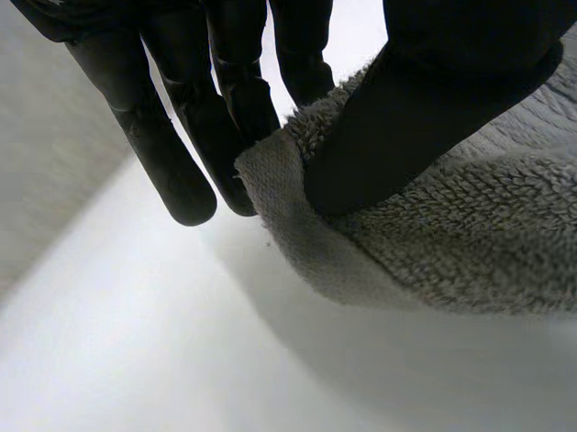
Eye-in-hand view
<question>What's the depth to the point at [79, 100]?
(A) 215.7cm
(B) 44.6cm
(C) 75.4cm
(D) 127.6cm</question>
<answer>(B) 44.6cm</answer>
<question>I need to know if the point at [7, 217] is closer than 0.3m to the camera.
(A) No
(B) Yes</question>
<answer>(A) No</answer>
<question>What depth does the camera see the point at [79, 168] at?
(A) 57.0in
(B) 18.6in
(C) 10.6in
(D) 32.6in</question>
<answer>(B) 18.6in</answer>
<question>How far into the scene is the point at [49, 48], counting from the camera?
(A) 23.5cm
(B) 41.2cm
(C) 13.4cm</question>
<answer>(B) 41.2cm</answer>
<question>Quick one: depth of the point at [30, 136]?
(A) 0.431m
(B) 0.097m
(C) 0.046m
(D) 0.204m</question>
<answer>(A) 0.431m</answer>
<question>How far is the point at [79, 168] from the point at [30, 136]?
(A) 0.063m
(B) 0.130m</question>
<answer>(A) 0.063m</answer>
